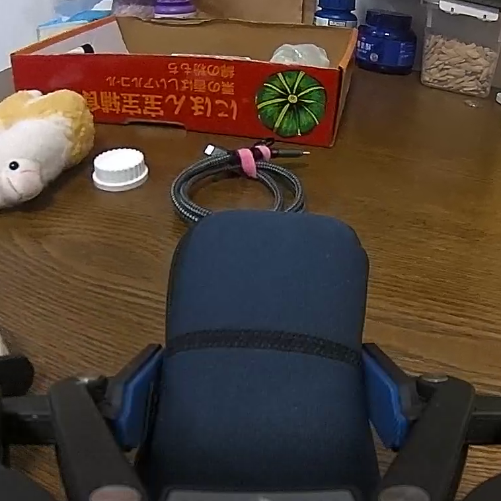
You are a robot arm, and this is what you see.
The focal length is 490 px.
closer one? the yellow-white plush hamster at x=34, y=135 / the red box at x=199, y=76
The yellow-white plush hamster
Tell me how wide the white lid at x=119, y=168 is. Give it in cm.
3.9 cm
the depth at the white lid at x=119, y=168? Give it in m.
0.333 m
